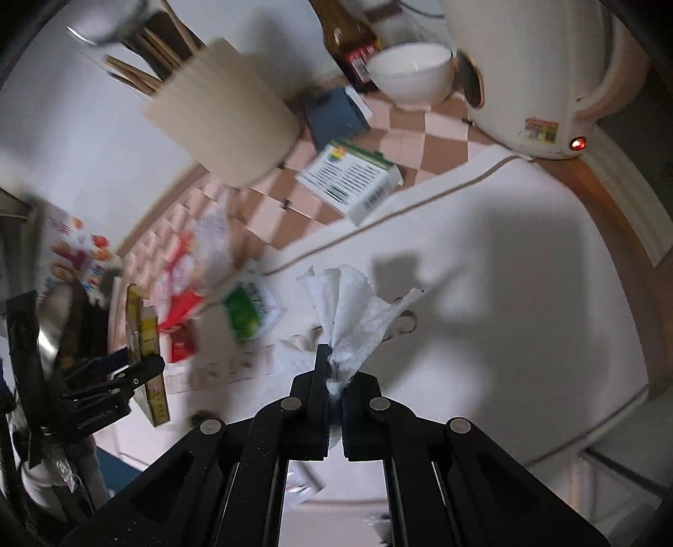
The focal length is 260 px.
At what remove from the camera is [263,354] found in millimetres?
212

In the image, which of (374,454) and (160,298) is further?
(160,298)

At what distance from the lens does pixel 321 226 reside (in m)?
0.228

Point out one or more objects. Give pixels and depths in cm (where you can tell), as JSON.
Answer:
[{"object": "white medicine box", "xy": [351, 181], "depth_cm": 20.1}, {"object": "dark bottle", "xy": [349, 42]}, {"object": "white kettle", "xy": [539, 72]}, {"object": "beige utensil holder", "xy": [226, 126], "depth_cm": 23.4}, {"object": "blue card", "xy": [334, 115], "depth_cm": 27.3}, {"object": "white bowl", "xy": [412, 72], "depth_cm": 18.7}]

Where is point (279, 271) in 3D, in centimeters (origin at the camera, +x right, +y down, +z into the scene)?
(-5.2, -1.3, 23.4)

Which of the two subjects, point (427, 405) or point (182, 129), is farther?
point (182, 129)

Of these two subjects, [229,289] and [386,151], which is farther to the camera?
[229,289]

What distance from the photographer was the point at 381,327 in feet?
0.320

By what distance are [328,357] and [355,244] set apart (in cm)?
12.2

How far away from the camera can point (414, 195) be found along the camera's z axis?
0.629 feet

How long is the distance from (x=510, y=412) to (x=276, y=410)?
0.134 m

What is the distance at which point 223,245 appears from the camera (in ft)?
0.962

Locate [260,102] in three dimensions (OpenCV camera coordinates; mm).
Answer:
(-89, -217, 239)

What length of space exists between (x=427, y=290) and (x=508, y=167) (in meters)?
0.125

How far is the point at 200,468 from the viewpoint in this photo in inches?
1.75

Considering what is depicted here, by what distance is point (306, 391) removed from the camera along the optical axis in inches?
3.35

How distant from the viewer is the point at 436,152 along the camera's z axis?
0.194m

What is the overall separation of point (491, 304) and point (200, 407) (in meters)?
0.288
